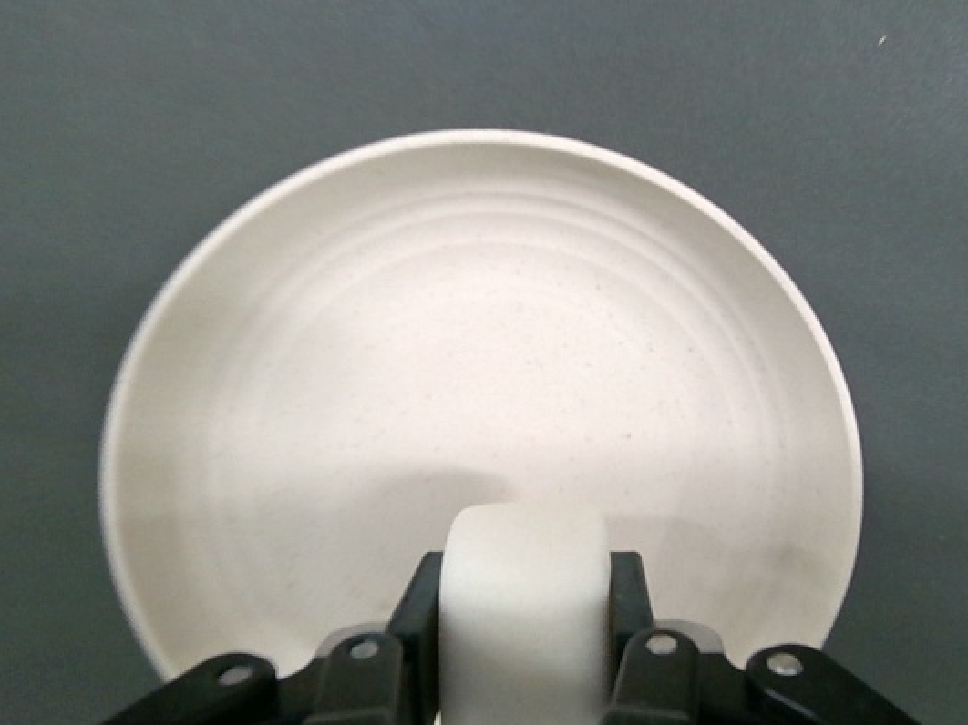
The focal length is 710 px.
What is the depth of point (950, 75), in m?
0.19
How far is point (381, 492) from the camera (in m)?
0.21
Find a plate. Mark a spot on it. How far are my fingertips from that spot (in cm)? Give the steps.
Where the fingertips would meet: pixel (533, 622), depth ≈ 16.4 cm
Plate: pixel (449, 321), depth ≈ 19.9 cm
Ahead = object depth - fingertip depth = 19.9 - 16.4 = 3.5 cm
Right of the fingertips ≈ -2.6 cm
Down from the fingertips ≈ -7.2 cm
Distance = √(ahead² + right² + down²) = √(3.5² + (-2.6)² + (-7.2)²) = 8.4 cm
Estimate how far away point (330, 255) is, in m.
0.19
